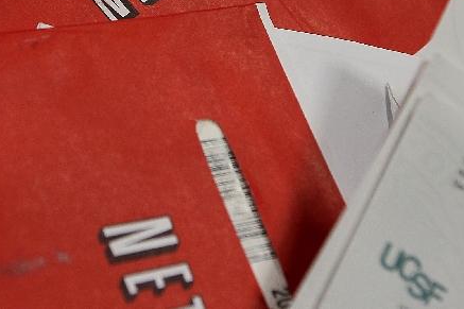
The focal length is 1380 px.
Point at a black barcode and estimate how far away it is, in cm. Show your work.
Pixel: (238, 200)
Opposite edges: (210, 138), (263, 260)
Apparent size = sqrt((263 - 210)**2 + (260 - 138)**2) = 133 px
Physical size ~ 4.0 cm
Distance from the camera = focal length * physical size / apparent size = 1380 * 4.0 / 133 = 41.5 cm
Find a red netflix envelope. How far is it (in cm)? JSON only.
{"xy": [63, 169], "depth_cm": 40.6}
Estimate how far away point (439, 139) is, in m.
0.390
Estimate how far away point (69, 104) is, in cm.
41.8
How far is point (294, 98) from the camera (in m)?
0.442
